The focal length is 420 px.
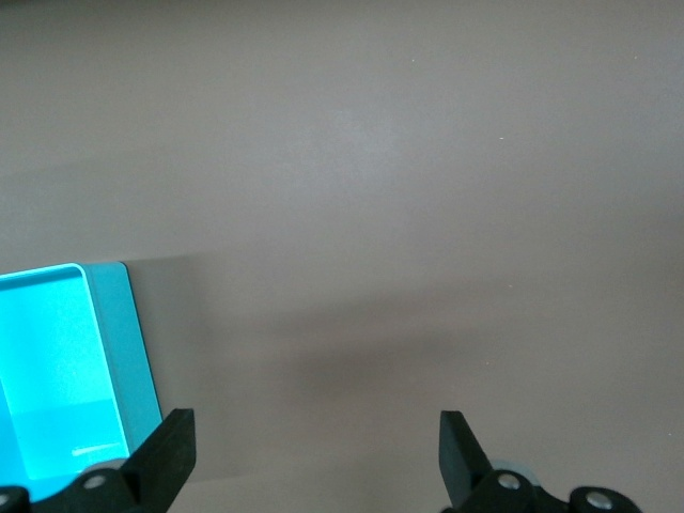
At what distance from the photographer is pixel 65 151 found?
56.2 centimetres

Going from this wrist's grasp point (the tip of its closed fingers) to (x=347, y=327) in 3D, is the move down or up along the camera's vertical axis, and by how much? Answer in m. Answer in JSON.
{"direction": "down", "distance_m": 0.030}

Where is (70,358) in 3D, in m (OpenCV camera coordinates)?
(-0.397, 0.140, 0.592)

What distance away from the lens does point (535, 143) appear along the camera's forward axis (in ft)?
1.774

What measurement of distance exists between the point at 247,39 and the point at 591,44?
17.43 inches

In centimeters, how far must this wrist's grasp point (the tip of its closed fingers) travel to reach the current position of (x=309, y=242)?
41.3

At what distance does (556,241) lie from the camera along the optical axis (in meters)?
0.554

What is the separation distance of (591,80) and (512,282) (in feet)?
0.916

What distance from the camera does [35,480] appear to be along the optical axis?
614mm

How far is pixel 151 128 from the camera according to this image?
0.555 m

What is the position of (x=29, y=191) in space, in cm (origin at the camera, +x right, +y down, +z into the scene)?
(-43.9, -9.6, 57.0)

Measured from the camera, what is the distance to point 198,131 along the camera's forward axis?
0.553 m

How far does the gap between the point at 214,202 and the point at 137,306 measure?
186 millimetres

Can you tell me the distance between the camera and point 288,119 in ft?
1.796

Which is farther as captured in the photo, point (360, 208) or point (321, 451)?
point (321, 451)

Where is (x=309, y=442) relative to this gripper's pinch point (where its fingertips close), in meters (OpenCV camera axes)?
(-0.042, 0.202, 0.435)

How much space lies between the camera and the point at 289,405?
0.594m

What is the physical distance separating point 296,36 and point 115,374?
0.484 m

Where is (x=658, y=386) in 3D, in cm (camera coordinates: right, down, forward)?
(43.8, 17.5, 57.3)

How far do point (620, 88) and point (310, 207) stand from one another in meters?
0.430

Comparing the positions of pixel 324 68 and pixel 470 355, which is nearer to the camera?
pixel 324 68

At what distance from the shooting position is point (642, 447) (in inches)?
23.00

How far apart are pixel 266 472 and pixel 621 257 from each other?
23.04 inches

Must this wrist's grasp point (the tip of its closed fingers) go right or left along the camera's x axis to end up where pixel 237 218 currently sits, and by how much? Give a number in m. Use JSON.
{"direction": "left", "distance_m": 0.136}
